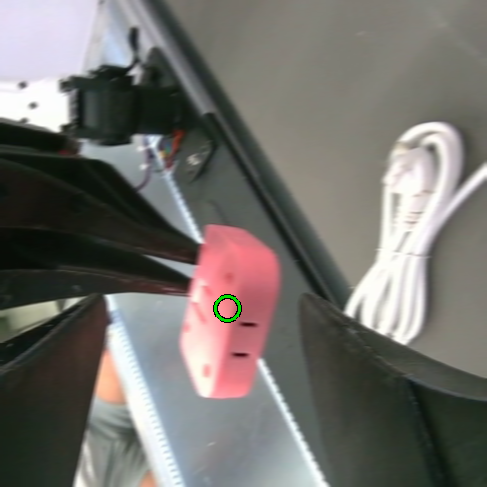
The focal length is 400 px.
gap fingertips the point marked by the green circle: 1 cm
